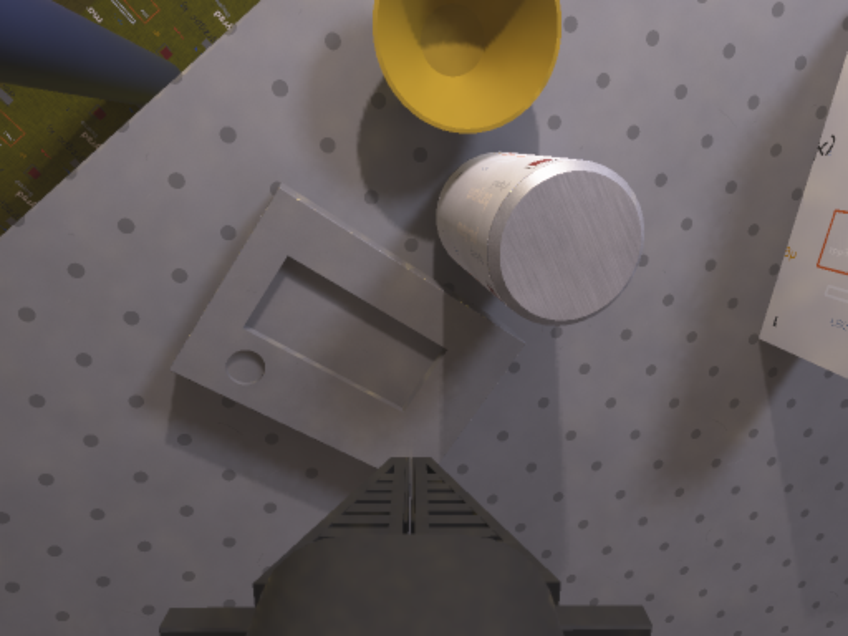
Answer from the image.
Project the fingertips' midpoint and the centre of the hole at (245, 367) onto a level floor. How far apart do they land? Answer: 72 millimeters
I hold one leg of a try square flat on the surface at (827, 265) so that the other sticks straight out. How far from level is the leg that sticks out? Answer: 0 degrees
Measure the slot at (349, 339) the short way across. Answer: 48 millimeters
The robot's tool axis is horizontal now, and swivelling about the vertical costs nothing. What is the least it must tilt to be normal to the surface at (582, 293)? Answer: 90 degrees
